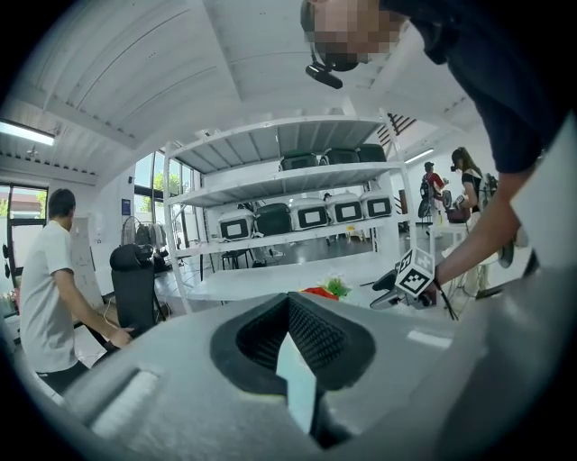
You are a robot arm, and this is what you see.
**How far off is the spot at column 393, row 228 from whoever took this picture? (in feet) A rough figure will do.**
About 4 ft.

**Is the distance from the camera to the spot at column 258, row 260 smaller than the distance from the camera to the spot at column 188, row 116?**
No.

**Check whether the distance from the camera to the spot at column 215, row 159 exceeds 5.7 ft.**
No.

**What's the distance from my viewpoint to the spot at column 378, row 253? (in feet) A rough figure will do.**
About 4 ft.

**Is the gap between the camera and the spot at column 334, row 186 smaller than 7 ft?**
Yes.

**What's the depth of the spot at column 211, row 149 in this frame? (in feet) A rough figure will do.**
About 3 ft.

